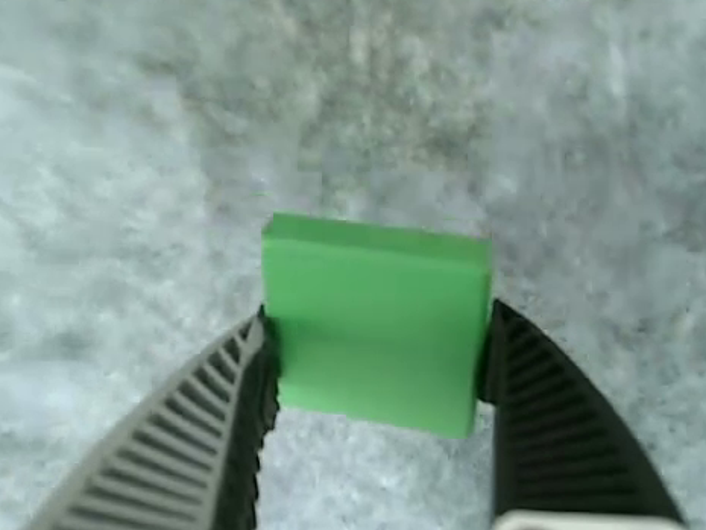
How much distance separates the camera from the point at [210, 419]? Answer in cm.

9.8

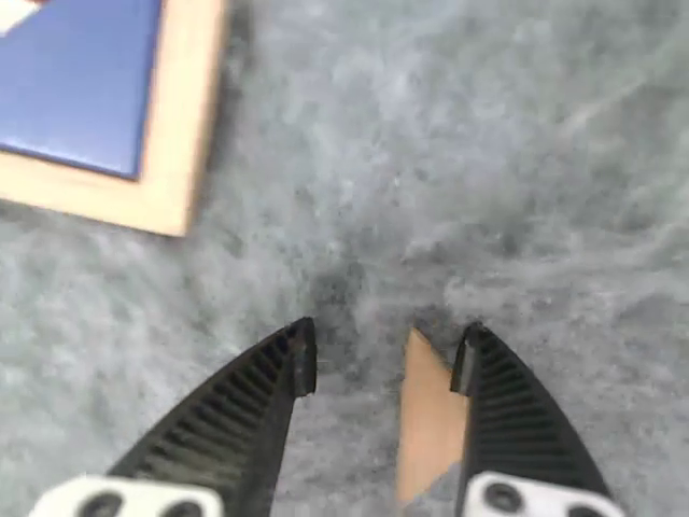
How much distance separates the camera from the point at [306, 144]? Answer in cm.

10.9

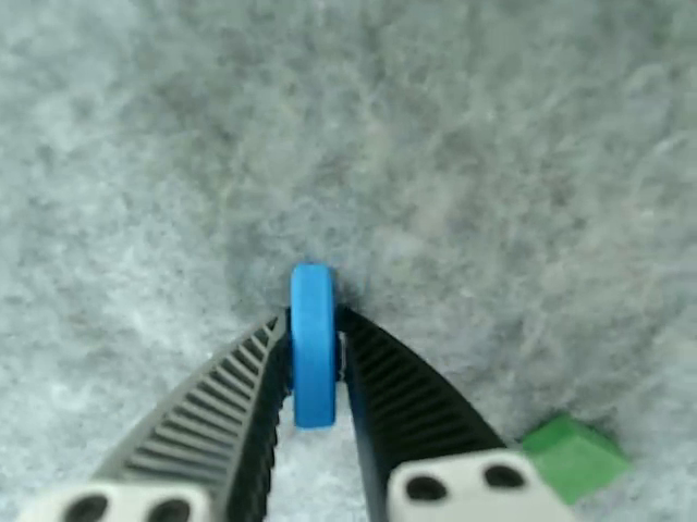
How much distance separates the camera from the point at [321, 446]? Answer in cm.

14.4

